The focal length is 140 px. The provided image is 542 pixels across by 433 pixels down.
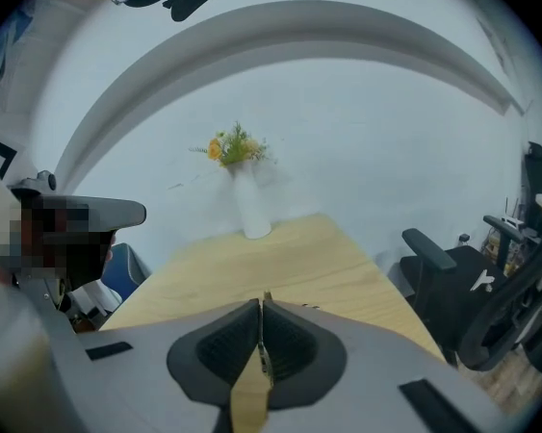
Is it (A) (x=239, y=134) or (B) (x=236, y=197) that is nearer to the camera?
(A) (x=239, y=134)

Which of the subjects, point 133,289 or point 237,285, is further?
point 133,289

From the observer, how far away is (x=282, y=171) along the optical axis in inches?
20.47

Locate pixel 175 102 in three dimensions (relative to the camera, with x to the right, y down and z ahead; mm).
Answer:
(-385, -487, 450)

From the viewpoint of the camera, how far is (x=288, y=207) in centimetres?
55.3

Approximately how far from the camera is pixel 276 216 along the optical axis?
562 millimetres

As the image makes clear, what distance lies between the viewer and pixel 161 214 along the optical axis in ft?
1.902

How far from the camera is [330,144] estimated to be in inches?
19.23

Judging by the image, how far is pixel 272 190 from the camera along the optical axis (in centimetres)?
53.8

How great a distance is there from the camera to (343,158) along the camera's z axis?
19.65 inches

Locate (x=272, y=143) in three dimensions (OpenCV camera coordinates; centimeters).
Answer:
(0.9, -26.1, 49.6)

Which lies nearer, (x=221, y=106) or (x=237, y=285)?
(x=237, y=285)

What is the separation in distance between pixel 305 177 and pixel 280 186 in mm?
97

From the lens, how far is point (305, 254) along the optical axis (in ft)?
1.076

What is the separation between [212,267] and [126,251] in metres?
0.742

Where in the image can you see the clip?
(265, 359)

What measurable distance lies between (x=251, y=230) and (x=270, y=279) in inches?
8.16

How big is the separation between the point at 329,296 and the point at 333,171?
1.462 ft
